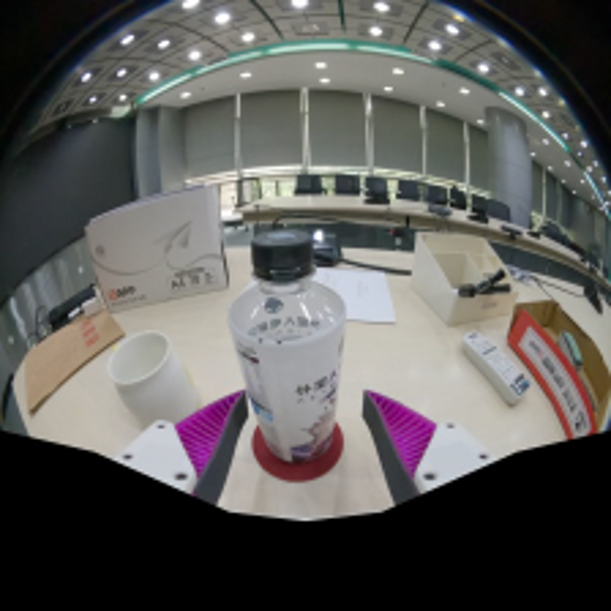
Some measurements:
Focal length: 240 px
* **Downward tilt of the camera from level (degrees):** 31 deg
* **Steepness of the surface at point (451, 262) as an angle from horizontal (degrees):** 89 deg
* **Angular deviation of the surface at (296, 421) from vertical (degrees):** 1 deg
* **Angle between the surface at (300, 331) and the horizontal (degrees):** 39 deg
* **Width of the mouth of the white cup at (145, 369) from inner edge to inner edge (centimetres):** 7.8 cm
